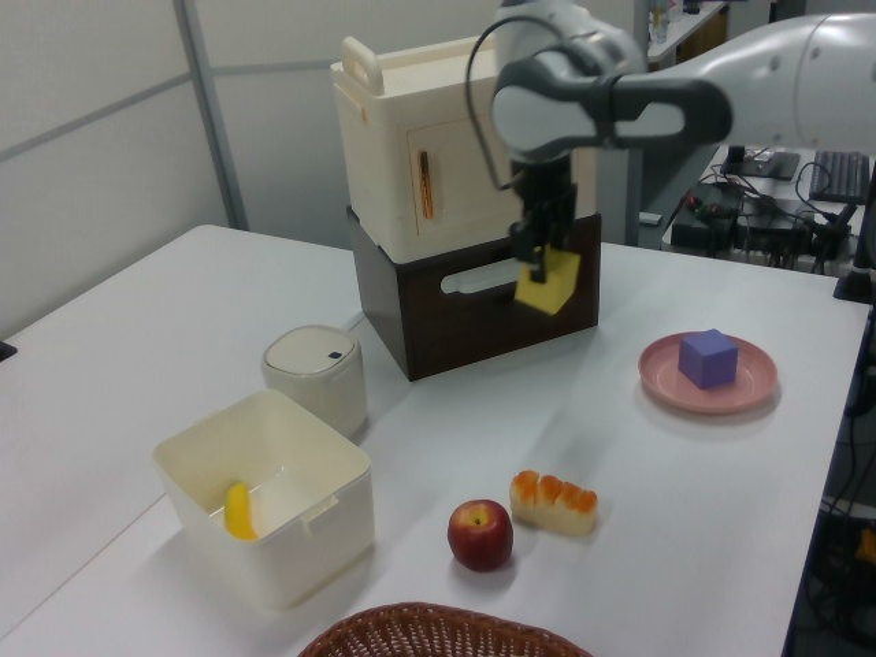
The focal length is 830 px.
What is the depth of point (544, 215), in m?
1.038
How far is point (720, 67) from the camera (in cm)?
69.6
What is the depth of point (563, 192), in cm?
101.2
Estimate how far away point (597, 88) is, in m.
0.757
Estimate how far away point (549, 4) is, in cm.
87.4
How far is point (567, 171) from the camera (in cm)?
100.3
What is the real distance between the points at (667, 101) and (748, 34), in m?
0.086
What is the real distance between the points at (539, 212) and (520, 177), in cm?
5.2
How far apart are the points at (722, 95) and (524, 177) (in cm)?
33.6
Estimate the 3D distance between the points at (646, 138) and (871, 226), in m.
0.207
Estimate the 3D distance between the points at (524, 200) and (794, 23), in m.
0.398
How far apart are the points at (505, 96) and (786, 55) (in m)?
0.262
